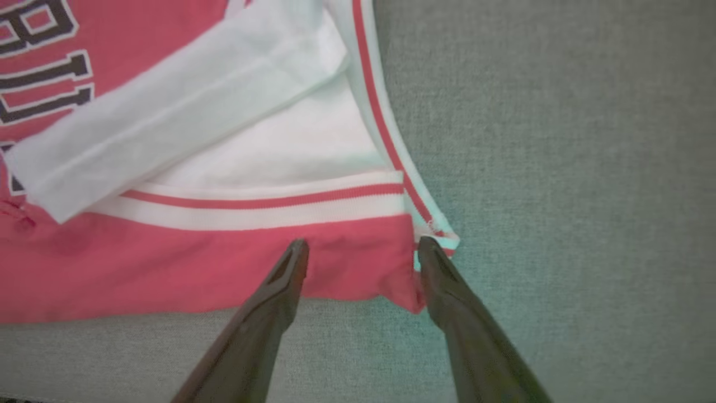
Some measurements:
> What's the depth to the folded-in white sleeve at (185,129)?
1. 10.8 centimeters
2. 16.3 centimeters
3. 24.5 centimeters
1
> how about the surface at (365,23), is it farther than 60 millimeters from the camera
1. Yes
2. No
1
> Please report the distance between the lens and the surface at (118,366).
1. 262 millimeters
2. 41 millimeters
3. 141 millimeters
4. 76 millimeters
3
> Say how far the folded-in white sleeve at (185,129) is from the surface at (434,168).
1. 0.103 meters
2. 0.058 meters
1
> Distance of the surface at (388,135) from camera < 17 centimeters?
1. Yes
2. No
1
